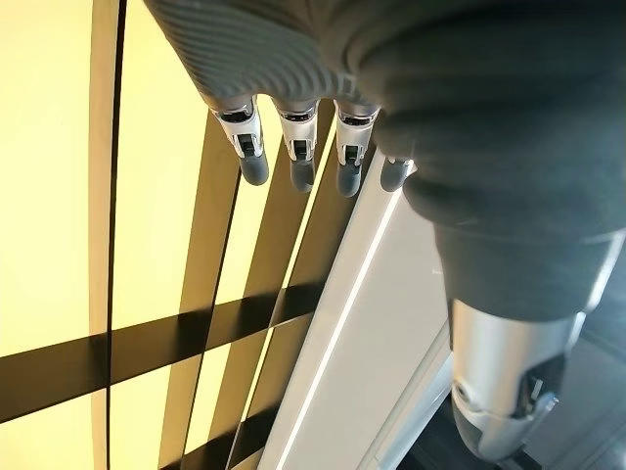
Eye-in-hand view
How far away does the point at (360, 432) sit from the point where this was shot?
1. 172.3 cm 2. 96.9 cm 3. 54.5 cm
2. 96.9 cm
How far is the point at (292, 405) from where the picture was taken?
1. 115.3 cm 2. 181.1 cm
1. 115.3 cm
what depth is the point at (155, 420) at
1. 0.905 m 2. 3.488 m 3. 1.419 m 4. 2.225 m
1. 0.905 m
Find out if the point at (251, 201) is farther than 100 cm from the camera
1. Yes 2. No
2. No
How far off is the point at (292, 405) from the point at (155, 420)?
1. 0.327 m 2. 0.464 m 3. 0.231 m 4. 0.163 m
2. 0.464 m
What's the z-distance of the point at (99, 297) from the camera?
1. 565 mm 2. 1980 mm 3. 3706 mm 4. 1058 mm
1. 565 mm
